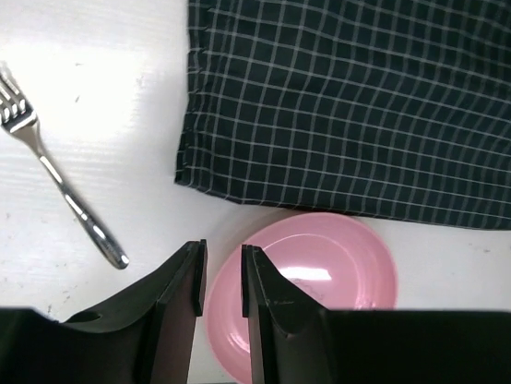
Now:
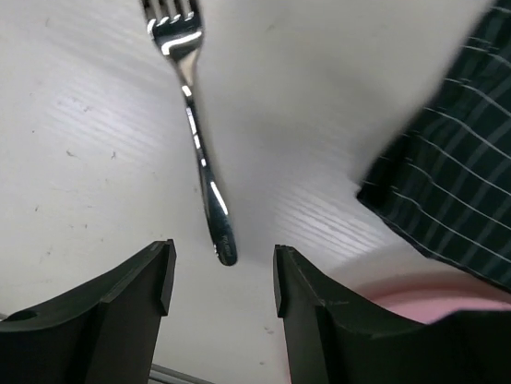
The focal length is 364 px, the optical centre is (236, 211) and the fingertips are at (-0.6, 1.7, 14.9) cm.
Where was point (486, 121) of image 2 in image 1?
[226, 108]
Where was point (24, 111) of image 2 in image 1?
out of view
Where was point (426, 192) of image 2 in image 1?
[212, 161]
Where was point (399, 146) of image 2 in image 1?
[182, 140]
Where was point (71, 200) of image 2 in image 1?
out of view
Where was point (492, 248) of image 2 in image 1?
[278, 182]
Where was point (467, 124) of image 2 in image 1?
[215, 113]
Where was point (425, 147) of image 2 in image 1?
[198, 135]
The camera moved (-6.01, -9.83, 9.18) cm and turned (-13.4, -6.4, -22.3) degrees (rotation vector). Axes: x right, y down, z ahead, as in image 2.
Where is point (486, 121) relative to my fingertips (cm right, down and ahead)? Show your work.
In image 1: (226, 108)
Lens distortion: small
Corrected for the turn = (226, 108) rotated by (13.4, 6.4, 22.3) degrees = (329, 21)
Shift in x = 329 - 486 = -157 px
Pixels from centre = 329 - 236 = 93 px
Depth = (focal length * move right - pixels from centre * move ahead) / shift = (364 * (-6.01) - 93 * 9.18) / (-157) = (-2187.64 - 853.74) / (-157) = -3041.38 / (-157) = 19.4 cm
Right of the camera: about 13.6 cm
Down from the camera: about -4.9 cm
From the fingertips = (right, down, depth) - fingertips = (13.6, -4.9, 19.4) - (-0.6, 1.7, 14.9) = (14.2, -6.6, 4.5) cm
Would the fingertips close on that exact spot? no
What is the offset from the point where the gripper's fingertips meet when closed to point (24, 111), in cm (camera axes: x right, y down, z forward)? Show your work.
In image 1: out of view, so can't triangulate
Depth: about 19.8 cm
Right of the camera: about -11.7 cm
Down from the camera: about -5.5 cm
From the fingertips = (right, down, depth) - fingertips = (-11.7, -5.5, 19.8) - (-0.6, 1.7, 14.9) = (-11.1, -7.2, 4.9) cm
Would the fingertips close on that exact spot? no
